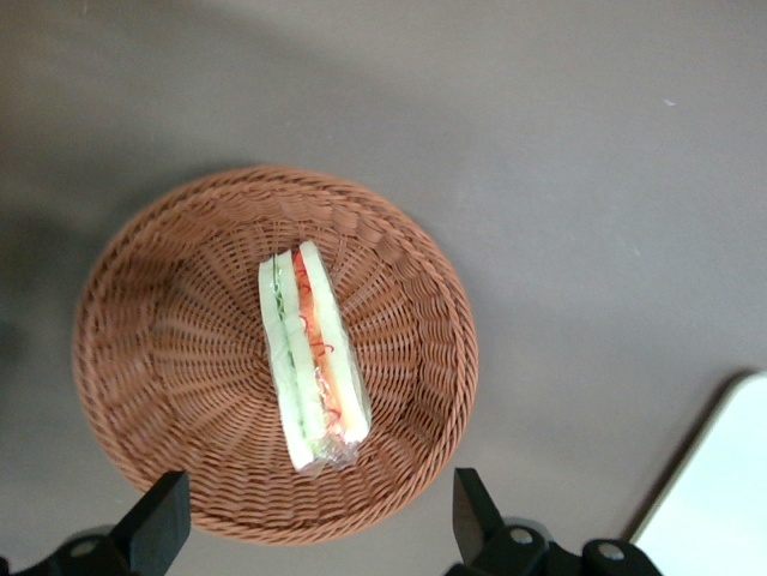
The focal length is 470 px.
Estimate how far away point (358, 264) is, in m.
0.363
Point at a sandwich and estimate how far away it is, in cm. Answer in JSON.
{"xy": [313, 358], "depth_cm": 29.0}
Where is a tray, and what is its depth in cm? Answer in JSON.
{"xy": [719, 505], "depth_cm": 45.5}
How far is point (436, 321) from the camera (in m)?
0.355
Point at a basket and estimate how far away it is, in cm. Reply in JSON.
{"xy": [133, 360], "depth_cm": 36.0}
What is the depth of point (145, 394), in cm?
37.0
